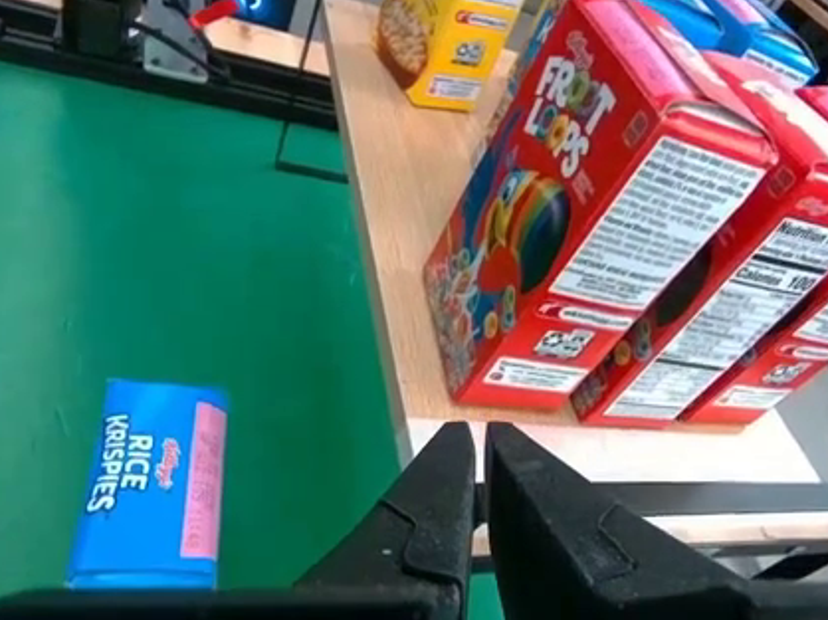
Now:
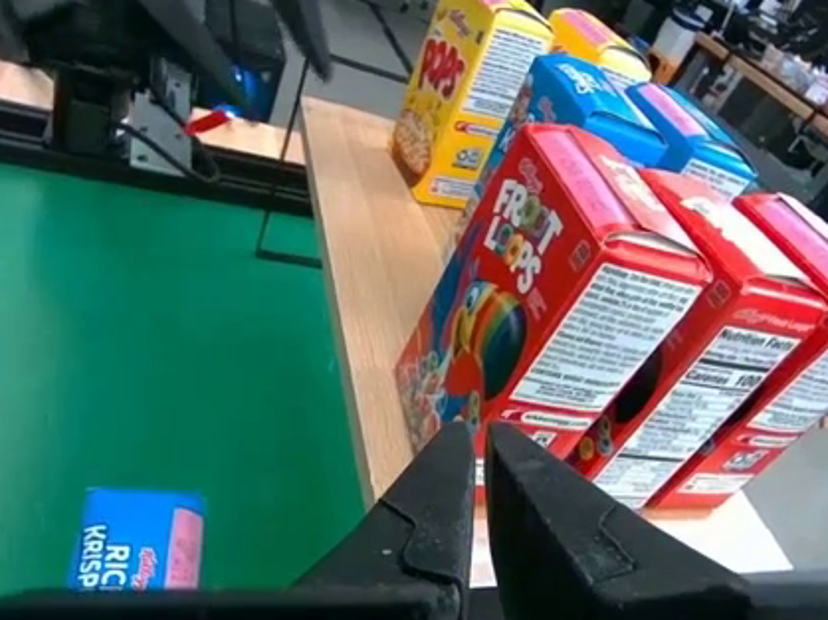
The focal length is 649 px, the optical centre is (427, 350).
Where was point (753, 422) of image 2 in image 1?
[800, 332]
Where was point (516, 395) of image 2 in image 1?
[555, 287]
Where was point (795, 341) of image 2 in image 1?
out of view
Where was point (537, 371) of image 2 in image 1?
[580, 261]
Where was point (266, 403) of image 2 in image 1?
[286, 315]
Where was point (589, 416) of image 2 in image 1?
[630, 315]
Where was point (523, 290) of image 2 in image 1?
[568, 174]
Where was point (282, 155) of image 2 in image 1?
[301, 64]
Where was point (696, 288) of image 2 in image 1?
[759, 170]
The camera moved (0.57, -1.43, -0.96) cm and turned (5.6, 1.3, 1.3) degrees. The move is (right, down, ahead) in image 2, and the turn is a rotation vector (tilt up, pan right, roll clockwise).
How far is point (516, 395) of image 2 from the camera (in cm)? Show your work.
Match in image 1: (555, 287)
Lens distortion: small
With the camera's turn undone = (555, 287) rotated by (-5.6, -1.3, -1.3) degrees = (538, 348)
Parallax in y = 348 - 395 = -47 px
Pixels from centre = 348 - 350 = -2 px
Depth = (focal length × move down - pixels from centre × move ahead) / parallax = (649 × (-1.43) - (-2) × (-0.96)) / (-47) = (-928.07 - 1.92) / (-47) = -929.99 / (-47) = 19.8 cm
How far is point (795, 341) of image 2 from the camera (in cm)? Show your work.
Match in image 1: out of view, so can't triangulate
Depth by eye ≈ 20.9 cm
